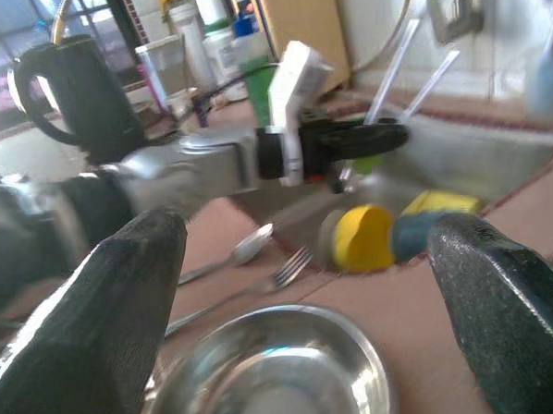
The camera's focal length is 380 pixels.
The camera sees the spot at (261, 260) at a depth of 37cm.
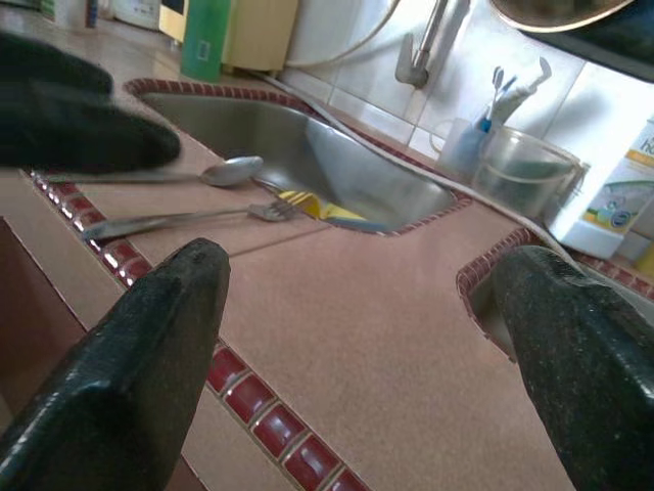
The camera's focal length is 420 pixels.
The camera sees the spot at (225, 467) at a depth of 19cm.
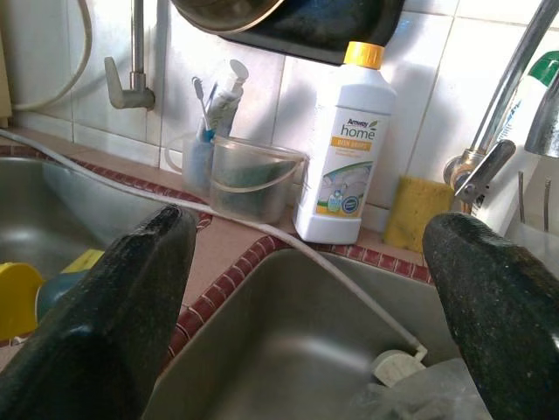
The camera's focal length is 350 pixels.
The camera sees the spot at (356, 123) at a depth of 37cm.
